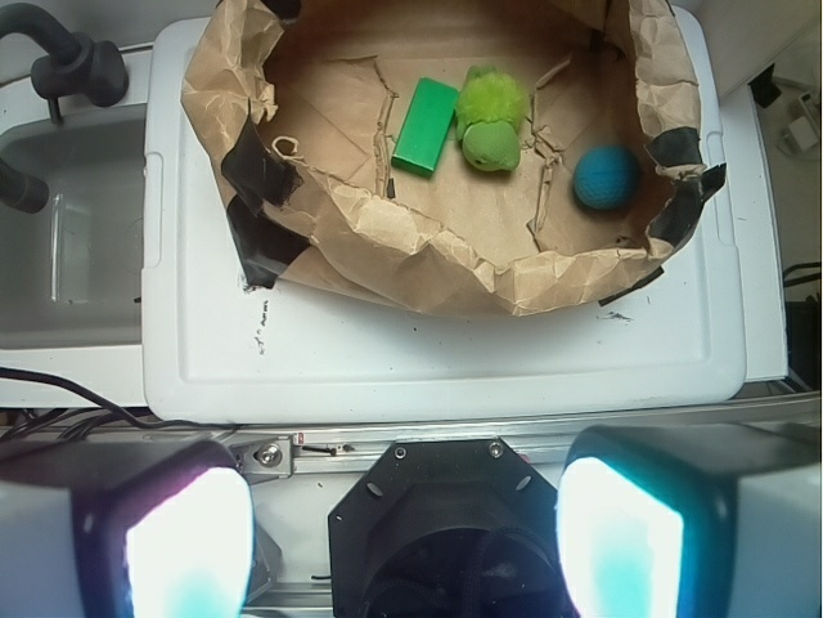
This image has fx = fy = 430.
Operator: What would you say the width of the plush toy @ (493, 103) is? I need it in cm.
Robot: 4.0 centimeters
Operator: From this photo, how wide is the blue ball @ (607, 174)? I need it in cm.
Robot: 3.8 centimeters
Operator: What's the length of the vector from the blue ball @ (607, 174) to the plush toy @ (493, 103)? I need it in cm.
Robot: 8.3 centimeters
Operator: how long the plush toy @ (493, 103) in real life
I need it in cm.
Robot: 6.3 centimeters
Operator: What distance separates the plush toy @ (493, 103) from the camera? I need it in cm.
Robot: 26.0 centimeters
